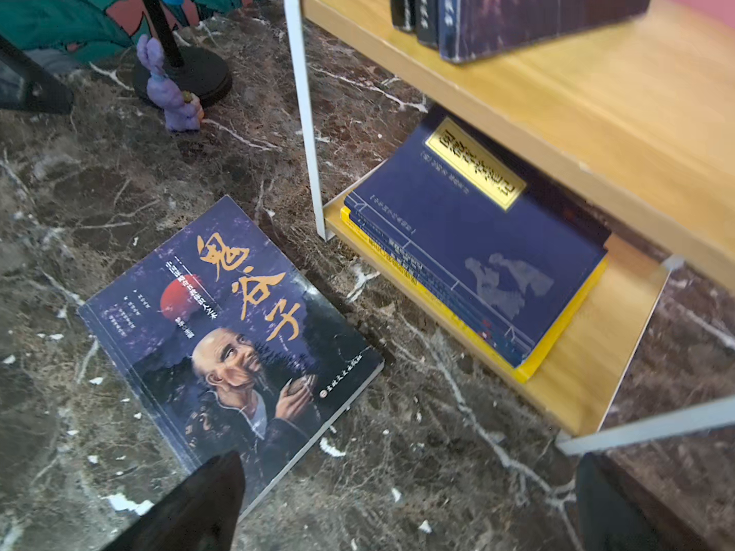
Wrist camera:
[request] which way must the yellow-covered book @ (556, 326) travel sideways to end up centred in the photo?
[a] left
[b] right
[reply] a
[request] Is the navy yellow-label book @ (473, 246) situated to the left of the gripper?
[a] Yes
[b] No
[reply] b
